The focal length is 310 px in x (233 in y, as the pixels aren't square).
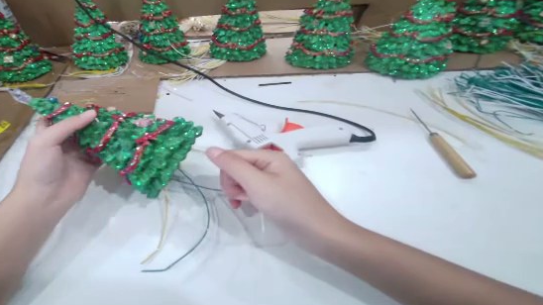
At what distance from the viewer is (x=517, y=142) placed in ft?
1.40

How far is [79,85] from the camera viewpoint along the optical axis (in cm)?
42.7

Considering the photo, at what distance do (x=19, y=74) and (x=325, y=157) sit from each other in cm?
49.1

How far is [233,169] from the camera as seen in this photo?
250mm

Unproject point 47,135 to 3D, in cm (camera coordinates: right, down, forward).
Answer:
(-17.2, -1.3, 20.9)

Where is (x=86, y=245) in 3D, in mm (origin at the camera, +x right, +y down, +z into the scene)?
(-159, 112, 262)

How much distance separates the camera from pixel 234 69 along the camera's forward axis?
19.71 inches

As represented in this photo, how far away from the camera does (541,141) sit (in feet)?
1.42

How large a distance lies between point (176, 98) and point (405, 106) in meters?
0.29

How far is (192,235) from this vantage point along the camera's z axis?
0.29 metres

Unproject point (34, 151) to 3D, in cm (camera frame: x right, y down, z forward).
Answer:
(-17.8, 0.3, 20.4)

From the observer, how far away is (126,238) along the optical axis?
0.27m

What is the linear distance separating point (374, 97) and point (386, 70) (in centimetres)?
7.9

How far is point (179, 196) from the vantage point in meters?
0.31

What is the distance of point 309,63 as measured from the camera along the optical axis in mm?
505

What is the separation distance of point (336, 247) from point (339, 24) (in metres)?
0.39

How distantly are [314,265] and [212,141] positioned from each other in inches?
7.28

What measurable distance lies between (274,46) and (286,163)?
414 millimetres
